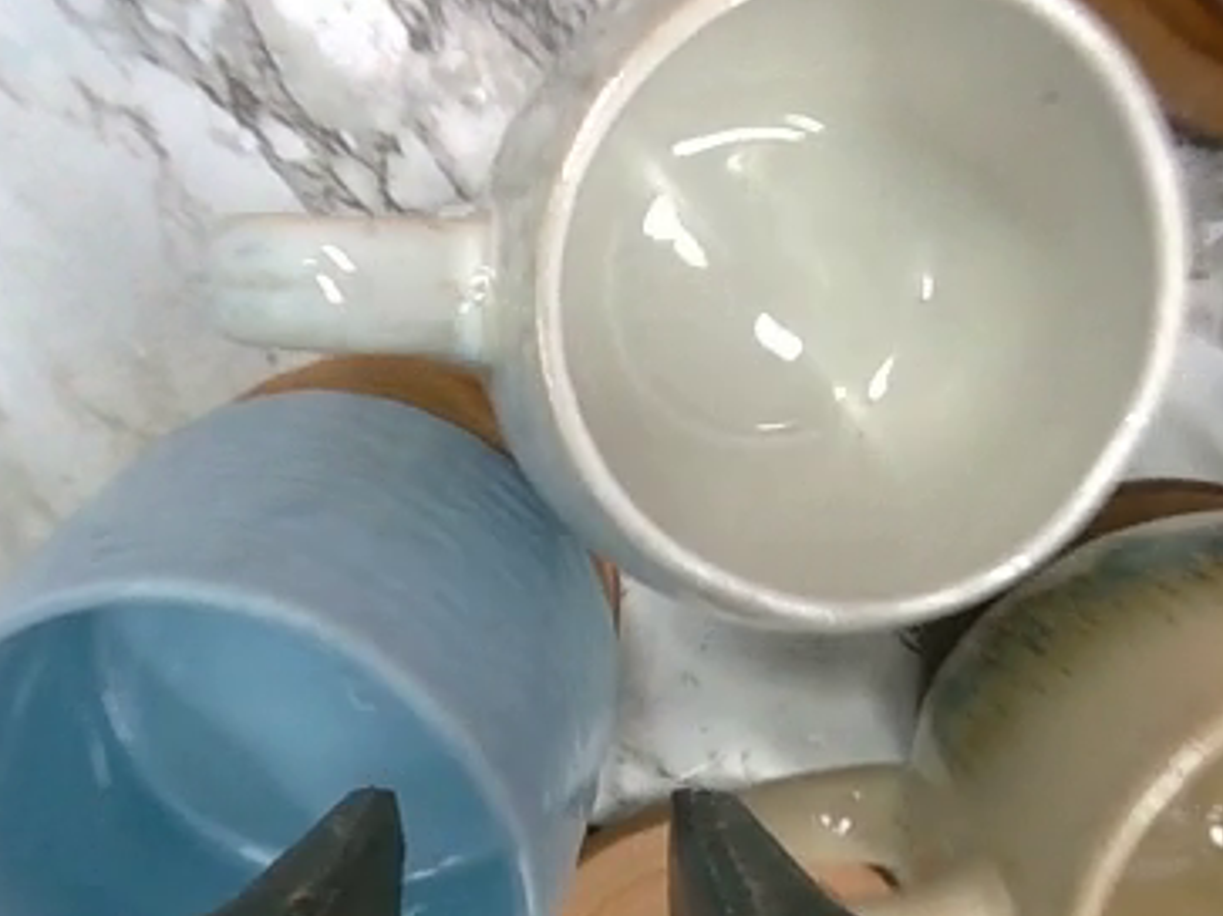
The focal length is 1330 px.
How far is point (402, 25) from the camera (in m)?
0.231
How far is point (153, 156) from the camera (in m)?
0.236
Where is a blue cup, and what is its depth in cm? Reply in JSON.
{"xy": [325, 594], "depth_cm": 16.0}
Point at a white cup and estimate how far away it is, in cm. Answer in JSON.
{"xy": [817, 271], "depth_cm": 22.8}
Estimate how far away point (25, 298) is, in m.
0.242
